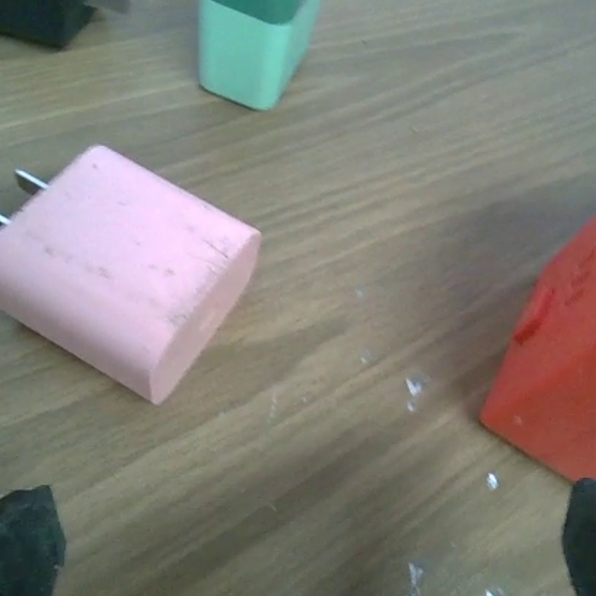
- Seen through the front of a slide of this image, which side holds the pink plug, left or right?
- left
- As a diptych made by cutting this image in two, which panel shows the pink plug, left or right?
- left
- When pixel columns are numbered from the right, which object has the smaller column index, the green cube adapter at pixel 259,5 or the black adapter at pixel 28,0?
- the green cube adapter
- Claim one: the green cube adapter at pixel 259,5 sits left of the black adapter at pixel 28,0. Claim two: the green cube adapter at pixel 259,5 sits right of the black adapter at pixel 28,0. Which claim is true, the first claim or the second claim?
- the second claim
